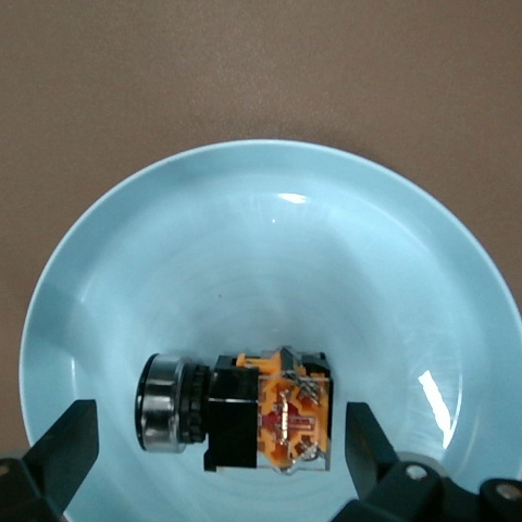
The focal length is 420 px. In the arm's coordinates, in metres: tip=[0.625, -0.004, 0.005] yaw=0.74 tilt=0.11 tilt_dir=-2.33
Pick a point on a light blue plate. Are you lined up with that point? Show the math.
Light blue plate: pixel (236, 247)
Going straight down, the gripper lands at: (221, 425)
Offset right in the image ≈ 0.007 m
Offset up in the image ≈ 0.068 m
Image right, in the arm's axes = (cos(yaw), sin(yaw)) = (cos(0.74), sin(0.74)) = (0.738, 0.674)
Image up, in the arm's axes = (-sin(yaw), cos(yaw)) = (-0.674, 0.738)
Move = offset right * image right + offset up * image up = 0.007 * (0.738, 0.674) + 0.068 * (-0.674, 0.738) = (-0.041, 0.055) m
New position = tip + move = (0.625, -0.004) + (-0.041, 0.055) = (0.584, 0.051) m
Distance to move = sqrt((-0.041)^2 + 0.055^2) = 0.069 m
Lined up (within 0.02 m)? 0.069 >= 0.02, so no
